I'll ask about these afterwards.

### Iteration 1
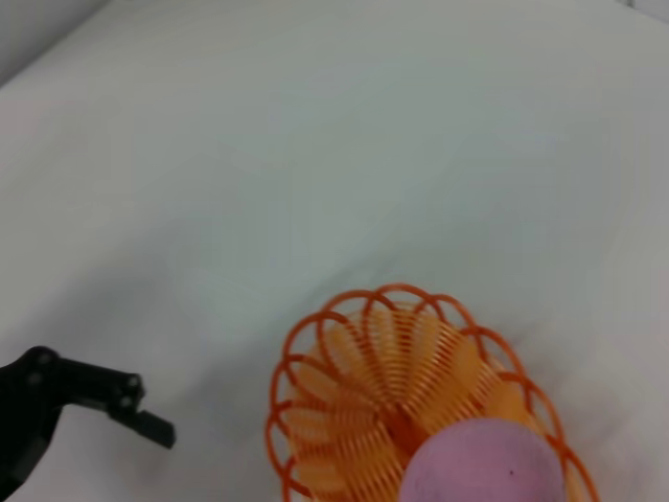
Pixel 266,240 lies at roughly 415 millimeters from the camera.
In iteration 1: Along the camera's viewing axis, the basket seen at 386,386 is 330 millimeters out.

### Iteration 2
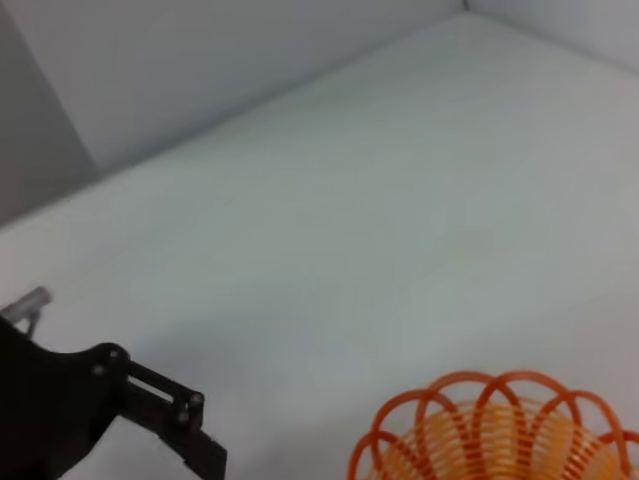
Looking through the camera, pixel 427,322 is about 426 millimeters away.
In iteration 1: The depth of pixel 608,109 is 387 millimeters.
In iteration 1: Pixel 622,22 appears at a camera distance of 417 millimeters.
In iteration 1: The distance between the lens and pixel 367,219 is 399 millimeters.
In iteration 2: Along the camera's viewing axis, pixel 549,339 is 392 millimeters out.
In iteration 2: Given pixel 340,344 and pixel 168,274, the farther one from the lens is pixel 168,274.
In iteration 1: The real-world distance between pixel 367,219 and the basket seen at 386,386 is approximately 114 millimeters.
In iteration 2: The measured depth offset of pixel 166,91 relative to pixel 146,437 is 294 millimeters.
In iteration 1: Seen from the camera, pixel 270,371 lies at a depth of 365 millimeters.
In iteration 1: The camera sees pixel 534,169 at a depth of 381 millimeters.
